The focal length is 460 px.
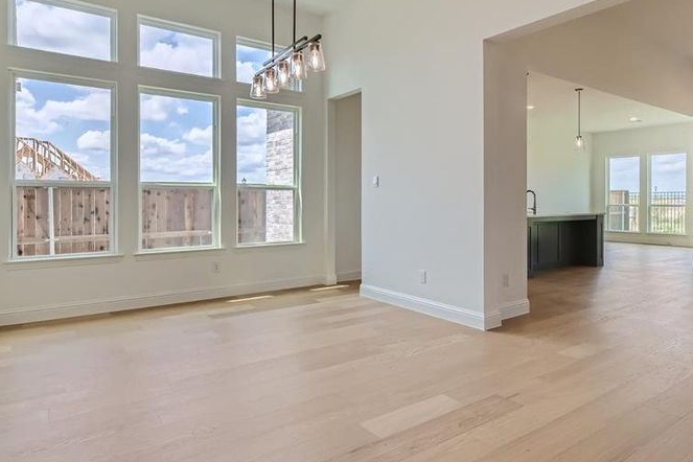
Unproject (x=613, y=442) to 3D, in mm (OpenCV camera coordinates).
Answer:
(1179, 931, 2049)

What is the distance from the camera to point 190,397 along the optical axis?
8.74 feet

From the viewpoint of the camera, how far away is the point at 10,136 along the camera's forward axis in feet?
13.8

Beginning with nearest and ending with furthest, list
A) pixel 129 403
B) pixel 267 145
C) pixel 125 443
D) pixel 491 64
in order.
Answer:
pixel 125 443 < pixel 129 403 < pixel 491 64 < pixel 267 145

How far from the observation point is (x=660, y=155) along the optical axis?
35.2 feet

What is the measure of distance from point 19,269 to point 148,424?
284 cm

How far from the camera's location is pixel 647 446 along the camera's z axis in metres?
2.00

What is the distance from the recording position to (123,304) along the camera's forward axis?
4794 mm

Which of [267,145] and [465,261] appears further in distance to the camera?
[267,145]

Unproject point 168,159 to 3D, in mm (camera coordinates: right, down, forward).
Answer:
(-1893, -775, 5028)

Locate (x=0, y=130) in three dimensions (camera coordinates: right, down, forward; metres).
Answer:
(-3.01, -0.89, 4.15)

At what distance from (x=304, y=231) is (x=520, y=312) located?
2794 millimetres

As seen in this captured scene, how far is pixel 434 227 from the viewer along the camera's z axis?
4380 mm

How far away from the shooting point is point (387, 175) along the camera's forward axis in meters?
4.92

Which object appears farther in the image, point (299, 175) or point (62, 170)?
point (299, 175)

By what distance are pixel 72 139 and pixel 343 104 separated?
124 inches

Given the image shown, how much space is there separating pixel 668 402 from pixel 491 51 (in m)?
2.86

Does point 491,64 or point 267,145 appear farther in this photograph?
point 267,145

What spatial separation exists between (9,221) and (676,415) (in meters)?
5.11

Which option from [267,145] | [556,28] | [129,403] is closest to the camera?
[129,403]

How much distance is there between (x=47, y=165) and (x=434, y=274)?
3.76 meters

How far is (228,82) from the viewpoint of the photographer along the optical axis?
525 cm

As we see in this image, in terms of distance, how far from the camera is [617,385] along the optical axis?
2.66 meters
